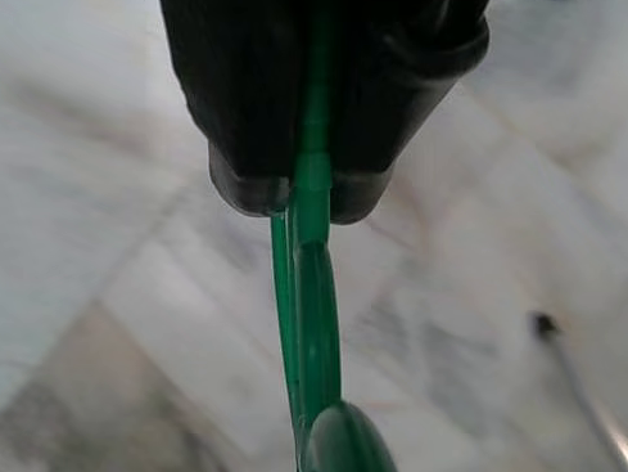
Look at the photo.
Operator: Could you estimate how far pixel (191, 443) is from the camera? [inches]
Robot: 27.6 inches
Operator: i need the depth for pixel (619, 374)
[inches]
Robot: 30.0 inches
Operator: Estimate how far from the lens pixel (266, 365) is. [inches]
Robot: 27.0 inches
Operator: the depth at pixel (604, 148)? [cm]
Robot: 67.7 centimetres
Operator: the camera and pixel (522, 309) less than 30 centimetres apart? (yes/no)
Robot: no
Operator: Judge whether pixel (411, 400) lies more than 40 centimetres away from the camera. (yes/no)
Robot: yes
